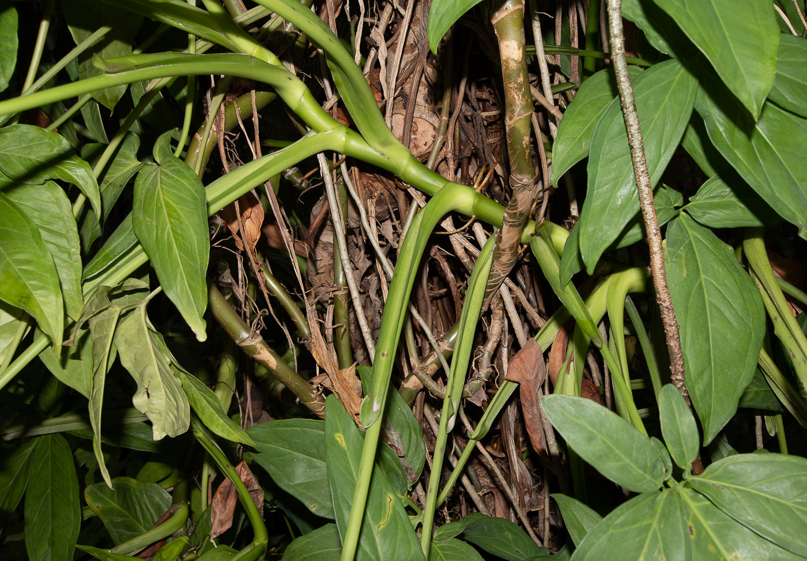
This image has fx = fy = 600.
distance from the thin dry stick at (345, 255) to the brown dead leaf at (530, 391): 233 millimeters
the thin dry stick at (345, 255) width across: 9 millimeters
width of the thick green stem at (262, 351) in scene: 21 millimeters
